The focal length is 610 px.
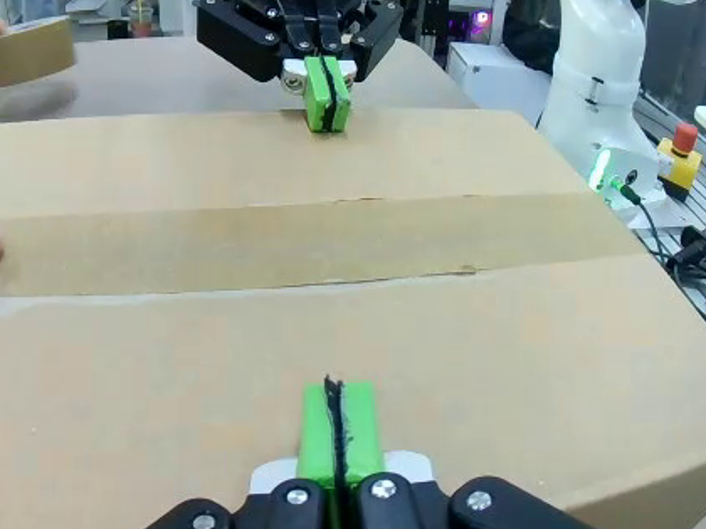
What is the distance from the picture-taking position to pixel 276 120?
0.318 m

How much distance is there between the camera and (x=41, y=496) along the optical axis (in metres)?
0.125

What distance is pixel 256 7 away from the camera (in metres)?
0.324

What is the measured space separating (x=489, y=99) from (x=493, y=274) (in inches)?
74.15

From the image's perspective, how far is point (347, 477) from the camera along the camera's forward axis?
0.377ft

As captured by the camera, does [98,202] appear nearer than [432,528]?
No

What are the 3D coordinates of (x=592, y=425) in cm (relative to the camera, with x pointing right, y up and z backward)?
(6.9, -4.6, -16.2)

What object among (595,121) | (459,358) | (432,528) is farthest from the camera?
(595,121)

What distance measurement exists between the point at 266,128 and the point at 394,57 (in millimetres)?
459

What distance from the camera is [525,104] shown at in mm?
2009

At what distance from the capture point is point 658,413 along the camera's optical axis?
16.7 cm

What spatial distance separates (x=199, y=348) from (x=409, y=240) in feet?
0.337

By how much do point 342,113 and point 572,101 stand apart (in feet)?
1.606

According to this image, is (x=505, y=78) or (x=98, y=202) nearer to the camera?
(x=98, y=202)

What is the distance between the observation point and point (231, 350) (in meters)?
0.171

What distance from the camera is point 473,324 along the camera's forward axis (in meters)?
0.199

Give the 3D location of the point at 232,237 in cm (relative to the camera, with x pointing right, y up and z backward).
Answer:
(-4.6, 1.0, -23.0)

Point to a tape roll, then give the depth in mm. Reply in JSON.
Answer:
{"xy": [22, 54], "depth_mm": 490}
